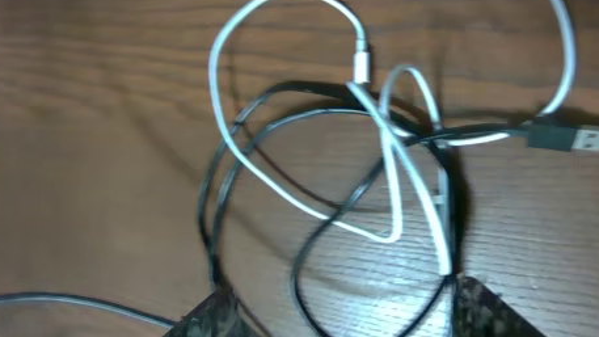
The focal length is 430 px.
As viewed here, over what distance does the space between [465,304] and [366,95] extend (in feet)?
0.553

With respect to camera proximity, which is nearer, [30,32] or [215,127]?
[215,127]

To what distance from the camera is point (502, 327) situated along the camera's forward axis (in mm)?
70

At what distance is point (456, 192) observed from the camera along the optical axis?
0.223 meters

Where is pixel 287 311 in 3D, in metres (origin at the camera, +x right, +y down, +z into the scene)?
(-0.007, 0.095, 0.284)

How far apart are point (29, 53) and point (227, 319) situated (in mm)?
398

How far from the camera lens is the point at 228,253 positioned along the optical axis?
304 millimetres

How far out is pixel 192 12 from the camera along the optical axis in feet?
0.976

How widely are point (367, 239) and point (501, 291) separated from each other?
0.257ft

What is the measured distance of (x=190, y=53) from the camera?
0.302m

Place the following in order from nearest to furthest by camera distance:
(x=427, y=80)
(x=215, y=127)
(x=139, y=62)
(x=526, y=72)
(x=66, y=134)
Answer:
(x=526, y=72), (x=427, y=80), (x=215, y=127), (x=139, y=62), (x=66, y=134)

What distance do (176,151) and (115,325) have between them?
0.169m

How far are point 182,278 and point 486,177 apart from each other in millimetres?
231

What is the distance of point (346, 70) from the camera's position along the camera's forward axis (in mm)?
247

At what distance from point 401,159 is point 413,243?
49mm

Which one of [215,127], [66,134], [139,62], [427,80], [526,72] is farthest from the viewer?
[66,134]

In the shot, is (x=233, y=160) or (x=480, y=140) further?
(x=233, y=160)

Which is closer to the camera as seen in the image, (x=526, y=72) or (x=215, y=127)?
(x=526, y=72)

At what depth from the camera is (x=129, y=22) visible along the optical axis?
0.327m

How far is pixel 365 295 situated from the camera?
25.5 cm

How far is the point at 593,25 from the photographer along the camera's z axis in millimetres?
185

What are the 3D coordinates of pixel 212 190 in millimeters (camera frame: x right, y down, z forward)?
(-60, 16, 304)

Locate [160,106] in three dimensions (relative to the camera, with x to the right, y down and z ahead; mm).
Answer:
(-101, -45, 320)
